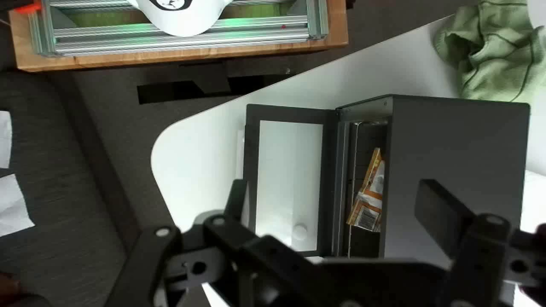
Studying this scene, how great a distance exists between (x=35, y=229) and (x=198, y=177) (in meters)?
0.747

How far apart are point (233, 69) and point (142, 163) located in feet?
1.813

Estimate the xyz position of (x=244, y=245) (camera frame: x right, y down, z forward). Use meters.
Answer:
(-0.010, 0.028, 0.096)

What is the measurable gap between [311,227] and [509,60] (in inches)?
19.29

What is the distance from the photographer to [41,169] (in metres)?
1.001

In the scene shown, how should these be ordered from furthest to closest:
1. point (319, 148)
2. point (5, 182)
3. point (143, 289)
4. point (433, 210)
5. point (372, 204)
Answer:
1. point (5, 182)
2. point (319, 148)
3. point (372, 204)
4. point (433, 210)
5. point (143, 289)

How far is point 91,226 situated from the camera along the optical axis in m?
1.050

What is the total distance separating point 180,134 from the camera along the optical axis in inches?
23.23

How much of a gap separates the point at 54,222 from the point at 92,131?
42.6 centimetres

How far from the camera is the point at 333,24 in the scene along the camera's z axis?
1.979 ft

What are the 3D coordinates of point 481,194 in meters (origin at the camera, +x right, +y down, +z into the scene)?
(0.286, 0.054, 0.434)

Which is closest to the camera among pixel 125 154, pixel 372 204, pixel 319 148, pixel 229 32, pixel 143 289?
pixel 143 289

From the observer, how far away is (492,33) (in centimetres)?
57.4

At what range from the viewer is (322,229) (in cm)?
60.6

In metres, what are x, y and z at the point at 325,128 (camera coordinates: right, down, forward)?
(0.094, -0.051, 0.583)

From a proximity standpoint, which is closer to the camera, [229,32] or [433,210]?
[433,210]

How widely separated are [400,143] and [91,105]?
1.283m

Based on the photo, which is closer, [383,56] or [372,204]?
[372,204]

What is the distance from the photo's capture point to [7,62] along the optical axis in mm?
1013

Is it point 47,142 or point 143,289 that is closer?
point 143,289

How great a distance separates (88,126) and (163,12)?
39.68 inches

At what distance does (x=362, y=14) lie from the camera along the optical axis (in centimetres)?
138.7

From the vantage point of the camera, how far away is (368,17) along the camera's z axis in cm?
138.9
